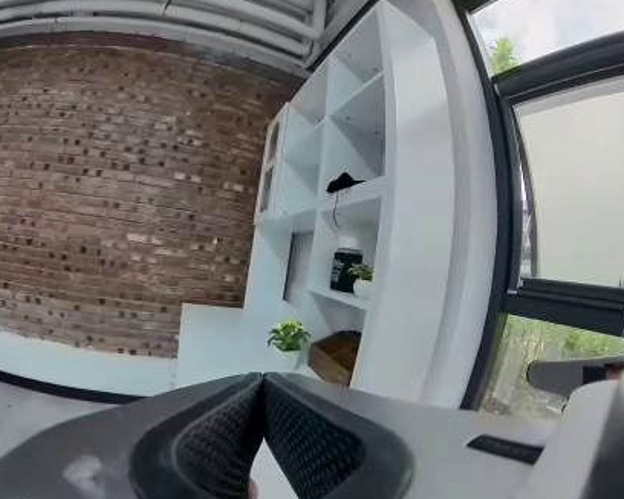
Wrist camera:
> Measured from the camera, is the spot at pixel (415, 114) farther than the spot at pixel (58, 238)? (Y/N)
N
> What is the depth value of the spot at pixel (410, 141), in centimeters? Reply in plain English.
50.1 cm or so.
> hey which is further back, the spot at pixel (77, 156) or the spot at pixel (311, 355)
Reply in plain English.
The spot at pixel (77, 156) sits farther back.
